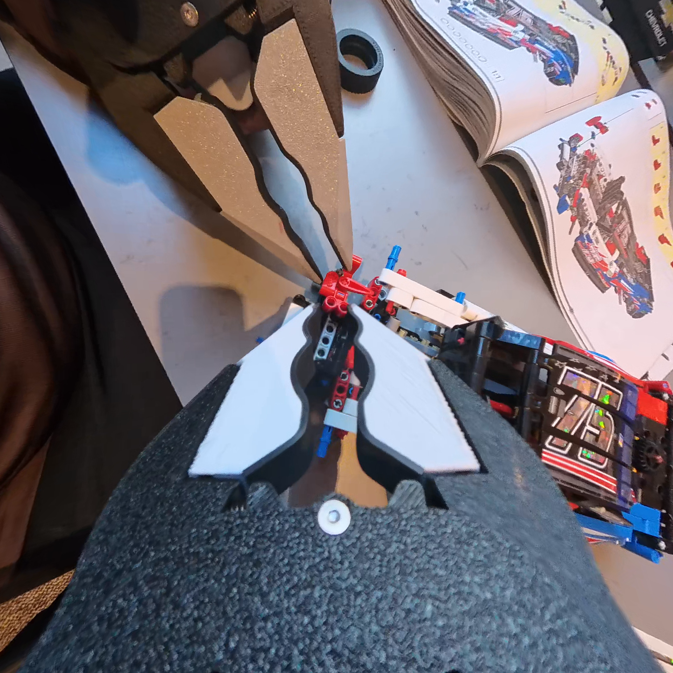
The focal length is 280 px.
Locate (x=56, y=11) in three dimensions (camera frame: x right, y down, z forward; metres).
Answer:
(-0.093, -0.108, 0.094)

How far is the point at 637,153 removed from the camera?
262 millimetres

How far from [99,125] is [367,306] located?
0.202 metres

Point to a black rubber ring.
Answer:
(358, 60)

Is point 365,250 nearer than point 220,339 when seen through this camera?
No

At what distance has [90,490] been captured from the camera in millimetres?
216

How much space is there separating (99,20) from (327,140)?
8.5cm

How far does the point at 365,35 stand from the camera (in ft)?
0.731

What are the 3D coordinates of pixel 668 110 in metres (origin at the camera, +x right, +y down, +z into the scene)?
(0.405, -0.275, 0.345)

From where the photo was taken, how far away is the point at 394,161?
9.08 inches

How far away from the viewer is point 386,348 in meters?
0.103

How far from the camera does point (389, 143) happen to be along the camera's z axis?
0.232m

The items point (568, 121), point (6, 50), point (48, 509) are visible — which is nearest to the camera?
point (6, 50)

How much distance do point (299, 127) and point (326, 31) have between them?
0.032m

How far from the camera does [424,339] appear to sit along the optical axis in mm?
176

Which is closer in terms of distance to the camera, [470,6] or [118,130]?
[118,130]

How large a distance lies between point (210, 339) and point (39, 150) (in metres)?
0.270

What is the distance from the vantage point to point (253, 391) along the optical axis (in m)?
0.084
